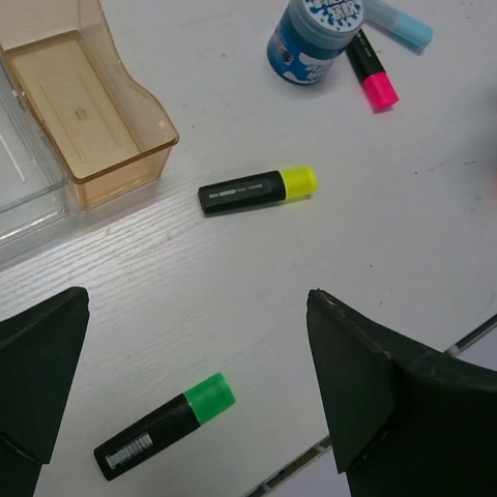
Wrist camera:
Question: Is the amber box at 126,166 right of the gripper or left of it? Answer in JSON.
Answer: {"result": "left"}

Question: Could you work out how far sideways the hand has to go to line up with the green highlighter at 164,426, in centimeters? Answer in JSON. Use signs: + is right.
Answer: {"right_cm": -2.7}

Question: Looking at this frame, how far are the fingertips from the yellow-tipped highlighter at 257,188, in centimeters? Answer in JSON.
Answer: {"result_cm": 21.1}

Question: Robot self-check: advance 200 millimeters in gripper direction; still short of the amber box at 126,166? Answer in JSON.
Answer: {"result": false}

